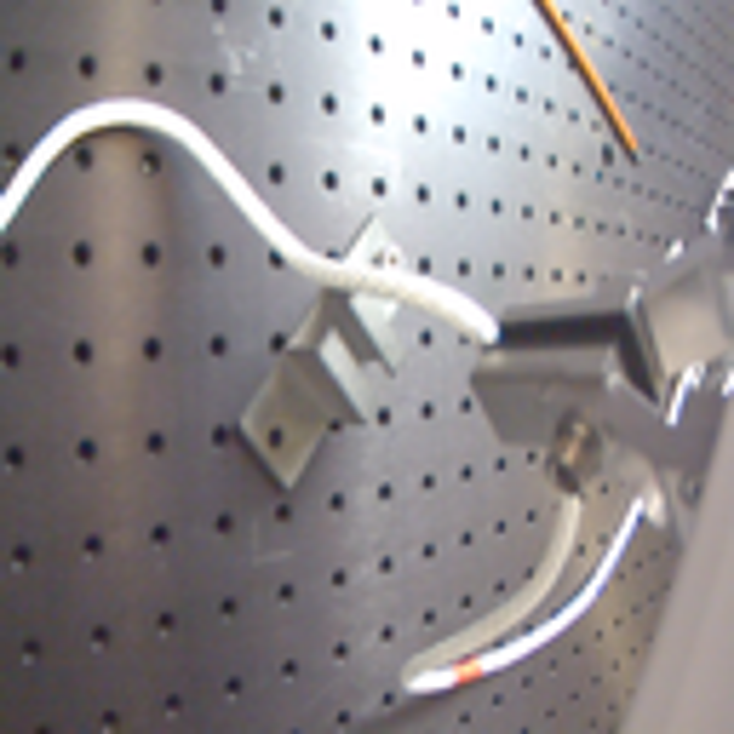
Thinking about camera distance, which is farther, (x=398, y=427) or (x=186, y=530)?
(x=398, y=427)

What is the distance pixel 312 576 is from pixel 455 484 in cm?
8.1

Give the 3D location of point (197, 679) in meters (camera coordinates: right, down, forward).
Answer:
(-0.066, 0.087, 0.209)

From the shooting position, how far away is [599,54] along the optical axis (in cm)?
35.8

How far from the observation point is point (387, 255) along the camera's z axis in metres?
0.247

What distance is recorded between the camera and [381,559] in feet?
0.849

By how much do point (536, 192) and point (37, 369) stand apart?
254 millimetres

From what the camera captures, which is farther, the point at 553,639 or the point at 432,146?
the point at 553,639

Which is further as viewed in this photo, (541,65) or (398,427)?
(541,65)

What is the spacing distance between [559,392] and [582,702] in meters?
0.311

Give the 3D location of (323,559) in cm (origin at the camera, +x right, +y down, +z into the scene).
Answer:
(-2.0, 5.8, 24.1)

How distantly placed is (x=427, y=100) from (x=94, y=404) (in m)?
0.178

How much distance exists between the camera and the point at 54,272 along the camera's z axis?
0.584 feet

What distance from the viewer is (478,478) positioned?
0.961 ft

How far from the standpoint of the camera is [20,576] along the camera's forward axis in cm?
17.1

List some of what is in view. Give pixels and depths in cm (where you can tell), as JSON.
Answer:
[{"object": "grey fixture", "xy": [323, 369], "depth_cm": 21.3}, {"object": "cable", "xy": [180, 129]}]

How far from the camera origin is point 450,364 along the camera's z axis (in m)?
0.280

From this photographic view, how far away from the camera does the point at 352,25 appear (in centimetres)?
24.5
